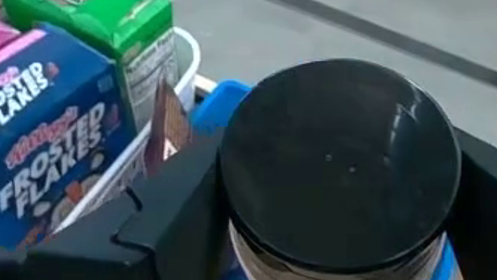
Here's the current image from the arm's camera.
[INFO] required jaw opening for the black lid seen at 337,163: 0.04 meters
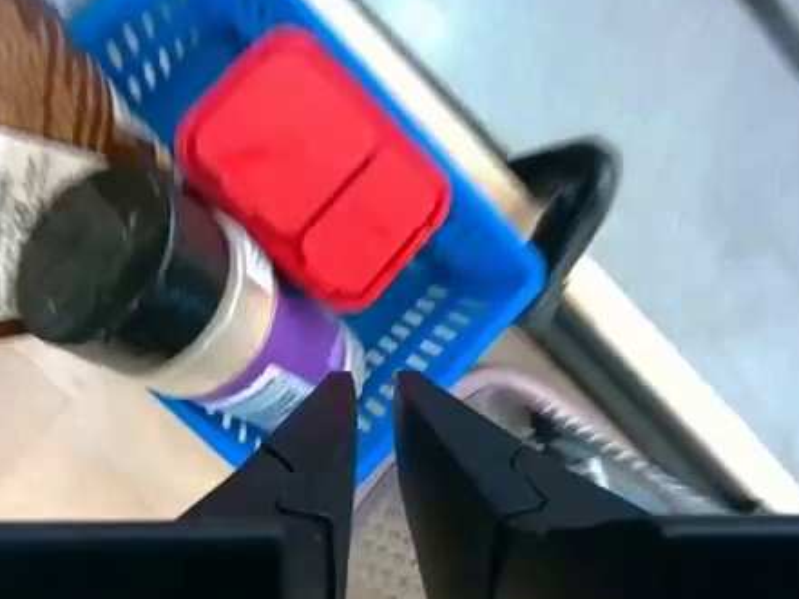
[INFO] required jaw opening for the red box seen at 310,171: 0.05 meters
